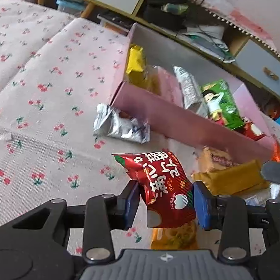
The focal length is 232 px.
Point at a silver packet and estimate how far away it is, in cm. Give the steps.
Position in the image: (121, 125)
Edge pixels: (94, 118), (149, 128)
Size in pixels = √((149 - 94)² + (128 - 118)²) = 56 px
Real size ≈ 5.8 cm
Distance from the camera = focal length · real size / size in pixels = 232 · 5.8 / 56 = 24.0 cm
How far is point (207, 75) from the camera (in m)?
0.427
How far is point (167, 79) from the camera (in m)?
0.304
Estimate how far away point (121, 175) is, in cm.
20.0
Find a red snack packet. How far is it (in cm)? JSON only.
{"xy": [164, 185], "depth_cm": 14.0}
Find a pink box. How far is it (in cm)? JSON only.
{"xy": [183, 117], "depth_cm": 25.1}
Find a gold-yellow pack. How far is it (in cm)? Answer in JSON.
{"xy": [229, 173], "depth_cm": 24.2}
